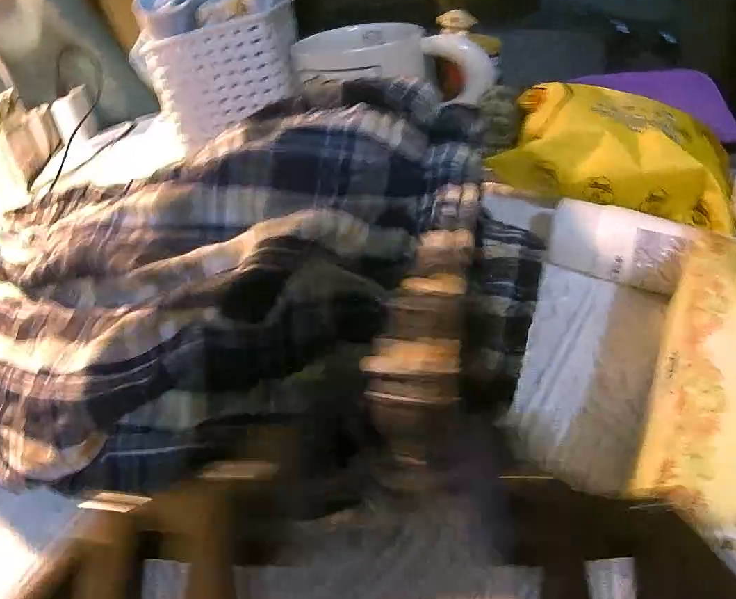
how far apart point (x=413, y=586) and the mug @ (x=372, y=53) 28.5 cm.
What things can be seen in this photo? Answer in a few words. Plaid fabric, basket, mug, shiny bag, packages, purple object, thin cable
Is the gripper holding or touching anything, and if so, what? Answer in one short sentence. The view is blurry near the gripper, so it's unclear whether it is touching the plaid fabric in front of it.
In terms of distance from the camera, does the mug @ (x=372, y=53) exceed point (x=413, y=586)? Yes.
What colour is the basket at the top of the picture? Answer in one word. White
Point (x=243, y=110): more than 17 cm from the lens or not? Yes.
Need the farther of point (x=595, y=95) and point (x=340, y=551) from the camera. Point (x=595, y=95).
